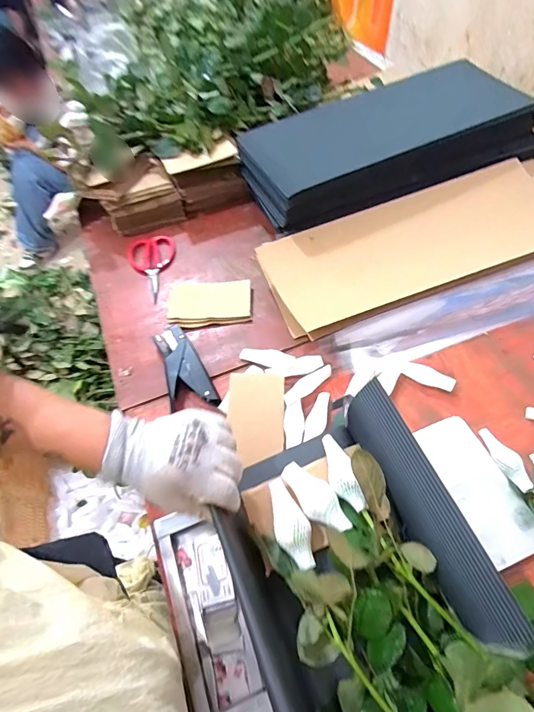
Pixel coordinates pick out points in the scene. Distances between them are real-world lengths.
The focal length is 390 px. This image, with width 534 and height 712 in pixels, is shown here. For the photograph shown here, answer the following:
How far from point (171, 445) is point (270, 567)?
6.13 inches

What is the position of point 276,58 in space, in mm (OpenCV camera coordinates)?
(20, -674, 880)

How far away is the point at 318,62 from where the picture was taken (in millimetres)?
995

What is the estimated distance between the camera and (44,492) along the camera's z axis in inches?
48.09

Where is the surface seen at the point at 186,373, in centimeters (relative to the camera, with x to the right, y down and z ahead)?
(-12.3, 2.6, 59.5)

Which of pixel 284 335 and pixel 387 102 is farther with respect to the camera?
pixel 387 102

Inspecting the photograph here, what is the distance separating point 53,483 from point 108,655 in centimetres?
118.7

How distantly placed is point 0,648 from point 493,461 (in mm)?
526

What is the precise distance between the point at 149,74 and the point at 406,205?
67.2cm

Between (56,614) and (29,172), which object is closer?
(56,614)

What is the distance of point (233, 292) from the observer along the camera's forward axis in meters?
0.69

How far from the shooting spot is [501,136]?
2.399 feet

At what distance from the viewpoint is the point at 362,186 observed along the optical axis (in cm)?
68.4

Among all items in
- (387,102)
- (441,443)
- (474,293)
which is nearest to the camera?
(441,443)

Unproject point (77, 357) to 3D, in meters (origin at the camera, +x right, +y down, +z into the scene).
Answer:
(-0.499, 0.004, 1.021)

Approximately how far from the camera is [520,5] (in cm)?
80.2

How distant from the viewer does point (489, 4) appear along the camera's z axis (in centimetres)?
85.7

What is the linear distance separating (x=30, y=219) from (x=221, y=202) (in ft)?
5.84

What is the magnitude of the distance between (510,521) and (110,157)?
97.5cm

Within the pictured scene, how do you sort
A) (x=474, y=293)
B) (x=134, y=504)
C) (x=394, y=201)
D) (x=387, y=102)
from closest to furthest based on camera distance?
(x=474, y=293) < (x=394, y=201) < (x=387, y=102) < (x=134, y=504)

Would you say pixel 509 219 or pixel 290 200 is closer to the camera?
pixel 290 200

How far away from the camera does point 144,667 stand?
282 millimetres

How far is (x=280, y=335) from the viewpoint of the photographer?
646 millimetres
